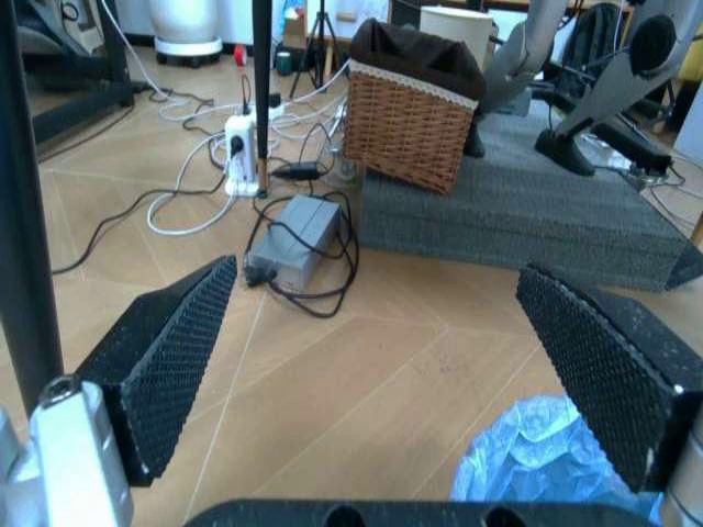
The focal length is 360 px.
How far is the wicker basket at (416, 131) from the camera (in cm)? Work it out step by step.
True span ≈ 27.4 cm
Edges: (348, 111), (463, 146)
Span in pixels = √((463 - 348)² + (146 - 111)²) = 120 px
Distance = focal length · true span / span in pixels = 360 · 27.4 / 120 = 82.2 cm
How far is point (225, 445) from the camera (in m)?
0.52
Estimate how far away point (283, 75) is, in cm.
206.9
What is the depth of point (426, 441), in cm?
54.2
